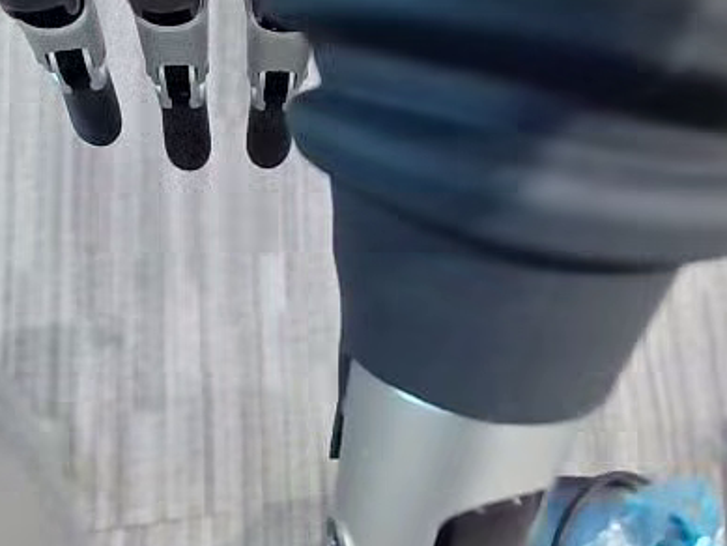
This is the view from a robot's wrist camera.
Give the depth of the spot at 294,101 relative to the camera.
7.2 centimetres
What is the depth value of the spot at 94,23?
12.6 centimetres
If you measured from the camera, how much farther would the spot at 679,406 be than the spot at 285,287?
37.6 centimetres
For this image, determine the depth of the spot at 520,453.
7.2 centimetres
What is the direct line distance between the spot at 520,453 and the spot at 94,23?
12.8 centimetres
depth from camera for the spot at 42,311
49.7 centimetres
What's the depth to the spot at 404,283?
6.4 centimetres
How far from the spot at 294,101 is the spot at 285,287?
57.4 centimetres
